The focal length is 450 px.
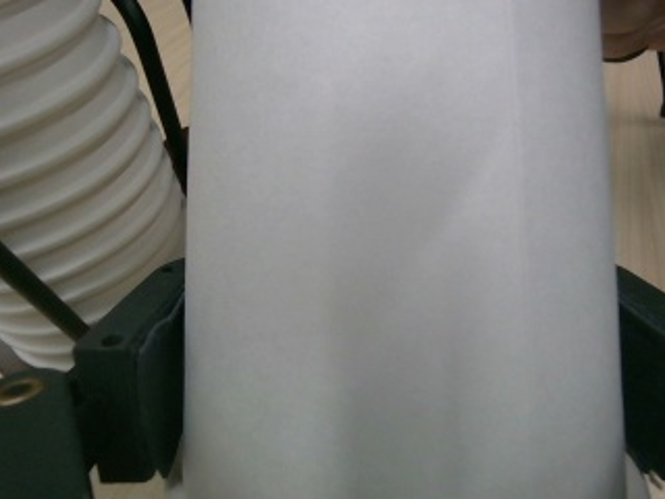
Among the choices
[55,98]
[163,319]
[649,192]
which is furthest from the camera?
[649,192]

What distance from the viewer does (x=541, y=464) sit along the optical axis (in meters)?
0.048

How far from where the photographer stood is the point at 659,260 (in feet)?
0.721

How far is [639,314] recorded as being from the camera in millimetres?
63

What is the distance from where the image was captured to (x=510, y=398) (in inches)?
1.89

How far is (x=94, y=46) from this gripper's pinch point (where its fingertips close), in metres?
0.101

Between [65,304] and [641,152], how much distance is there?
319mm

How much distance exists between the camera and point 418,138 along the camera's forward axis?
0.049m

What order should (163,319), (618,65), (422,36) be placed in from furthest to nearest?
(618,65) → (163,319) → (422,36)

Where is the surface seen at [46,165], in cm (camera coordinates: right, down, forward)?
(-7.5, -2.2, 11.9)

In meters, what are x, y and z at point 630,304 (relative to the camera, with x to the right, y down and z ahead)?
(0.044, 0.008, 0.066)

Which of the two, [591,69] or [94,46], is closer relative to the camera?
[591,69]

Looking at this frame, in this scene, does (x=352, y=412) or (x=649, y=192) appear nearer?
(x=352, y=412)

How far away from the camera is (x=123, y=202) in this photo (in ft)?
0.471

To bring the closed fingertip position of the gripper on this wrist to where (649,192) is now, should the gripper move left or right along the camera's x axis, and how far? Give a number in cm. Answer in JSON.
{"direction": "right", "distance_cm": 17.0}

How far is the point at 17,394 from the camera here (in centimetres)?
6.1

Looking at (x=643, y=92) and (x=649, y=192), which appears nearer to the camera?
(x=649, y=192)

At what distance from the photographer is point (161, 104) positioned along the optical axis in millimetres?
159

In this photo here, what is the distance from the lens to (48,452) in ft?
0.168

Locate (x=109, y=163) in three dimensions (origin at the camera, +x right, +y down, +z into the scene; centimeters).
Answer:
(-6.7, -2.6, 13.5)

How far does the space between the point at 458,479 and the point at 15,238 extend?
0.133 meters

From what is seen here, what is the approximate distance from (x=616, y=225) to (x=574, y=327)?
226 millimetres

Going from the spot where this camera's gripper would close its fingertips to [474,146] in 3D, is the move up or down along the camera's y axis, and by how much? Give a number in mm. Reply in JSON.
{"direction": "up", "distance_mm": 19}

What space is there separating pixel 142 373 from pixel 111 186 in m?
0.097

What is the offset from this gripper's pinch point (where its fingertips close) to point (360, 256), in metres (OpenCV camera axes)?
(-0.009, -0.007, -0.064)
